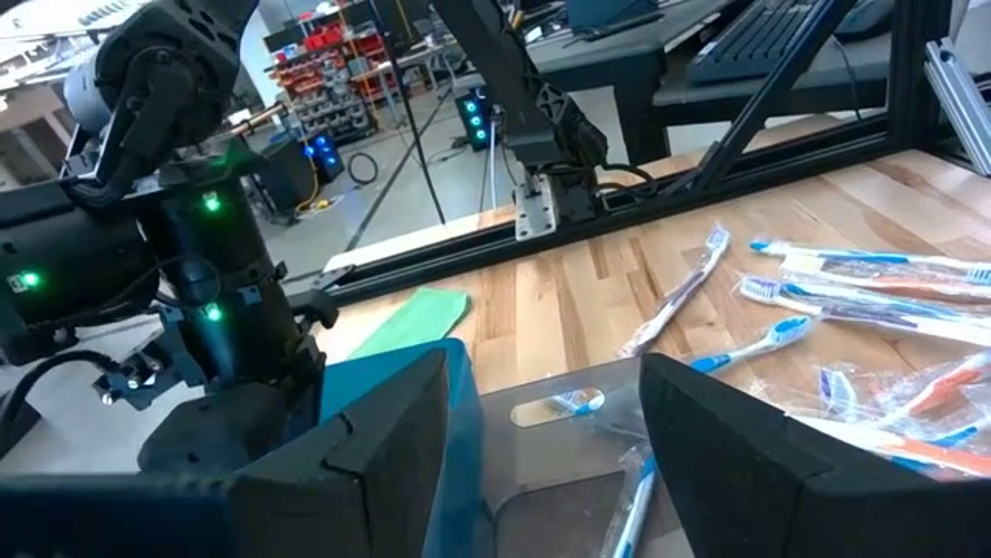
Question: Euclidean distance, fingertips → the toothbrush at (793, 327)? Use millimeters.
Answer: 322 mm

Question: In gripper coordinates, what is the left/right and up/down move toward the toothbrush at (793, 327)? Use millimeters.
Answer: right 201 mm; down 97 mm

